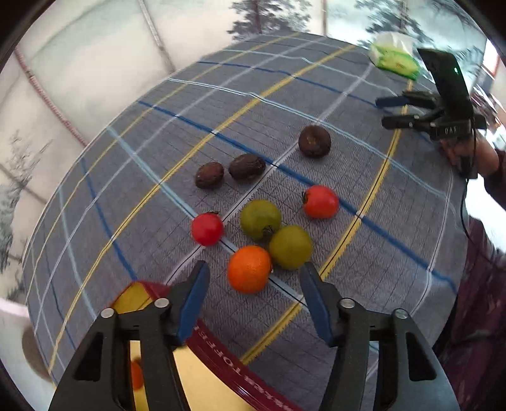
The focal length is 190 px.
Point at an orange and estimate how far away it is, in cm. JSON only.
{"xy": [249, 269], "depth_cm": 14.3}
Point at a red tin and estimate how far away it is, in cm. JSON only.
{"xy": [151, 290], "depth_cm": 13.4}
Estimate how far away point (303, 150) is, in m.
0.21
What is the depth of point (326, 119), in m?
0.25
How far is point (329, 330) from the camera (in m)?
0.06
